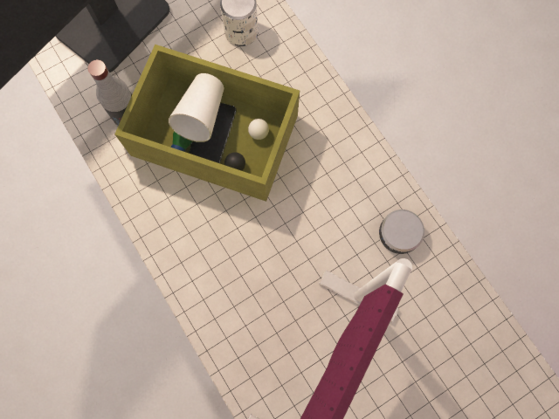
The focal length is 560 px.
Estimate depth: the can at pixel (239, 21). Roughly is fine. 113cm
How far is the ball at pixel (258, 129) from me, looking through this camera? Roughly is fine. 113cm
From where this photo was taken, how far away is the bottle at pixel (110, 91)? Roughly is fine. 101cm
How far away does the spot at pixel (446, 396) sit from the point where this was shot? Roughly is fine. 105cm
the camera and the spot at pixel (141, 156) less than 90cm apart? Yes or no? No
